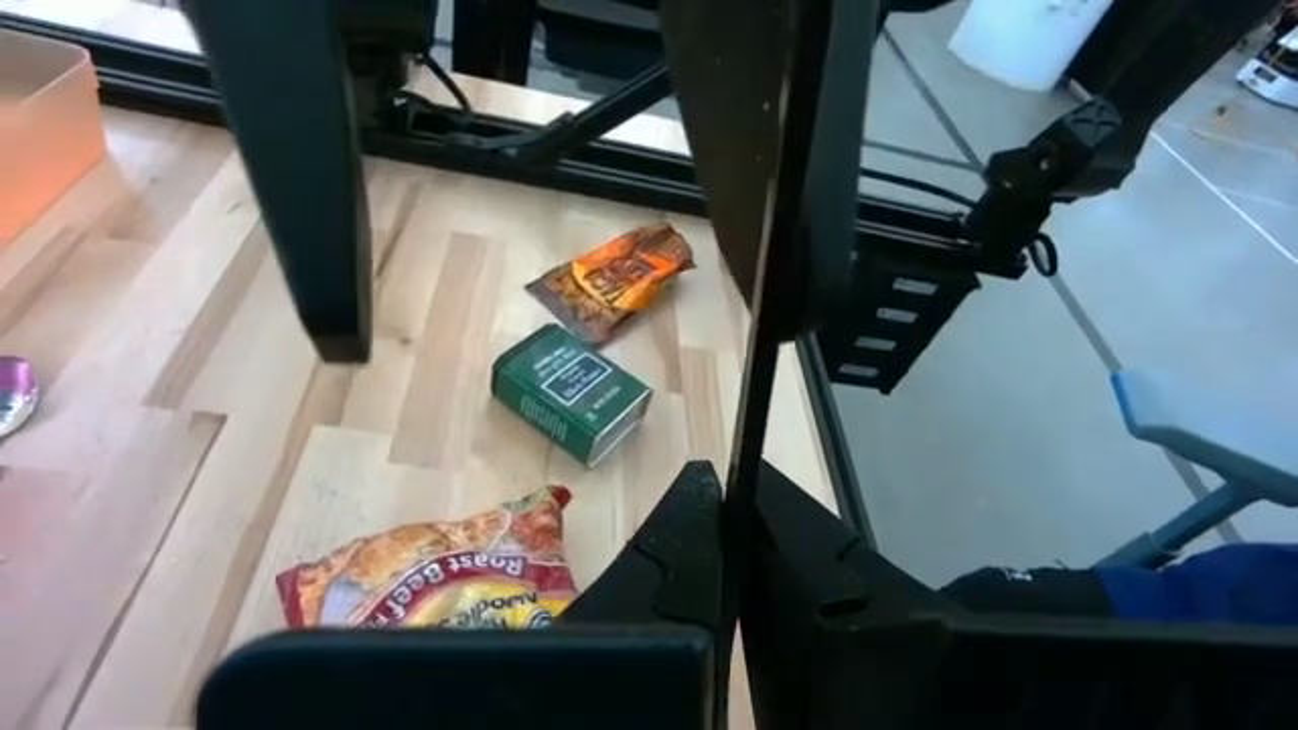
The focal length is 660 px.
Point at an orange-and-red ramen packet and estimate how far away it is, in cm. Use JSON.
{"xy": [471, 574], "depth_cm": 28.9}
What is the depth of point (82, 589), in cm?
28.6
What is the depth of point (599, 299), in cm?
48.5
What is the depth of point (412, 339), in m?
0.427
